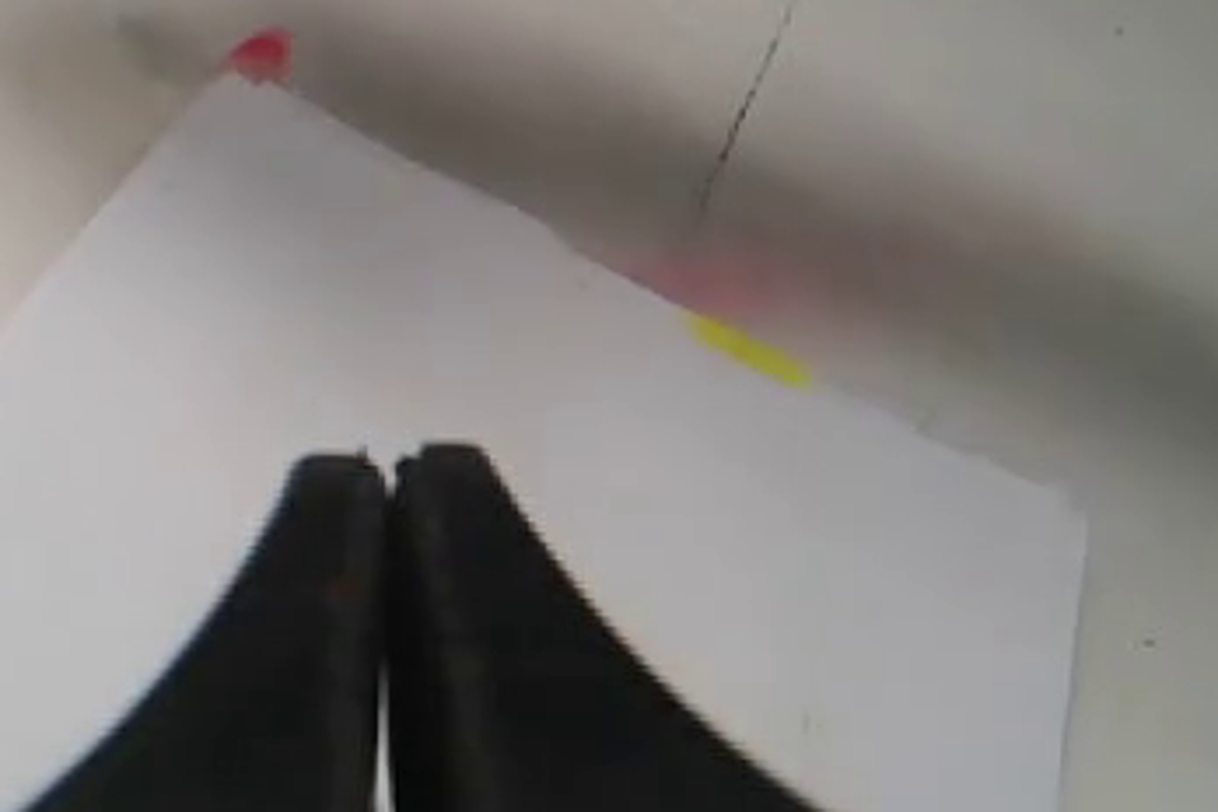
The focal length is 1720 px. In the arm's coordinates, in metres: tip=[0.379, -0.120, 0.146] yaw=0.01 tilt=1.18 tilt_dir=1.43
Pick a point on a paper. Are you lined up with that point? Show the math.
Paper: at (729, 512)
Spot straight below the gripper: below the image
Gap right in the image ≈ 0.145 m
Gap up in the image ≈ 0.159 m
Image right, in the arm's axes = (cos(yaw), sin(yaw)) = (cos(0.01), sin(0.01)) = (1.000, 0.010)
Image up, in the arm's axes = (-sin(yaw), cos(yaw)) = (-0.010, 1.000)
Move = gap right × image right + gap up × image up = 0.145 × (1.000, 0.010) + 0.159 × (-0.010, 1.000) = (0.143, 0.160) m
New position = tip + move = (0.379, -0.120) + (0.143, 0.160) = (0.522, 0.040) m
Distance to move = √(0.143² + 0.160²) = 0.215 m
Lined up (within 0.02 m)? 0.215 ≥ 0.02, so no
